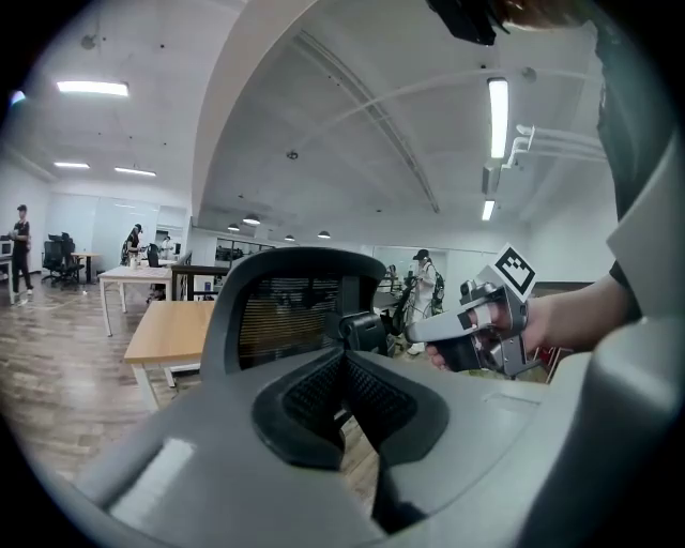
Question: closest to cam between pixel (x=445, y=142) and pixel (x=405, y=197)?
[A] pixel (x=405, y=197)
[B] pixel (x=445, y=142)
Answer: [B]

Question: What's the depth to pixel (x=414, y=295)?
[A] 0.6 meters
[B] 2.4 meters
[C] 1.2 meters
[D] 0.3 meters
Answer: [B]

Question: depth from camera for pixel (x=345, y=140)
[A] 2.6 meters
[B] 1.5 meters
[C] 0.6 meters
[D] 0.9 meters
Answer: [A]

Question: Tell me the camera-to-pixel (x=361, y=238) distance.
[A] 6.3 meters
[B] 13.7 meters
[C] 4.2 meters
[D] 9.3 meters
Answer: [A]

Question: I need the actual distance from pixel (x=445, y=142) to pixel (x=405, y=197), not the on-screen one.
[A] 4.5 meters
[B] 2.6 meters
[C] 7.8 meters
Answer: [B]

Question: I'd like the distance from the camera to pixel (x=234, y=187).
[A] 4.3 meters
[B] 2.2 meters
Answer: [A]

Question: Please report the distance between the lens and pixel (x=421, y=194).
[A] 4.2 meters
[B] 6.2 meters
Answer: [A]

